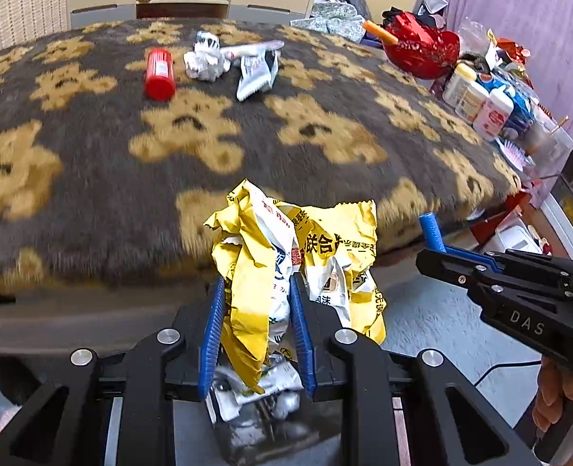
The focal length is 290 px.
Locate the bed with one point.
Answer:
(23, 170)

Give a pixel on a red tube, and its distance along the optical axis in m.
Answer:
(160, 74), 0.239 m

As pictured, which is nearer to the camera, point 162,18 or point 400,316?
point 162,18

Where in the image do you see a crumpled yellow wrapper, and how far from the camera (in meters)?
(295, 254), 0.116 meters

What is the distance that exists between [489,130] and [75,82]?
2.340 feet

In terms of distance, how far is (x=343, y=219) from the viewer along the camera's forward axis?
13.1 cm

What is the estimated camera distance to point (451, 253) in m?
0.179

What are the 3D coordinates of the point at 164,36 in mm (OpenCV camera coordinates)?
(-197, -324, 369)

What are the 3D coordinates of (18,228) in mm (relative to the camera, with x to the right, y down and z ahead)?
(-185, 2, 137)

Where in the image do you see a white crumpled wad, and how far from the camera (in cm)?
(206,59), 28.1 cm

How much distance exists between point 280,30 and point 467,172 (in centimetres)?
46.6

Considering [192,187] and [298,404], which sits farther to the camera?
[298,404]

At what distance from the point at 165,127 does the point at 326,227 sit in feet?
0.619

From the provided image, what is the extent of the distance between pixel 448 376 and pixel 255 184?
18.7 centimetres

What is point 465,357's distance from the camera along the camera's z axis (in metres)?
0.620

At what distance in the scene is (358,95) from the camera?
1.223 ft

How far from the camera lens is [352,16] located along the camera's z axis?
4.670ft

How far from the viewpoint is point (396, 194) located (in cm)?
25.9

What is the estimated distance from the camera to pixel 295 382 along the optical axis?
0.443m

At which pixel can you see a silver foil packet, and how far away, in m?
(255,78), 0.272 m

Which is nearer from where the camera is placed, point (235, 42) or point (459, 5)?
point (235, 42)

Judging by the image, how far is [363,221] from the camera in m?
0.135
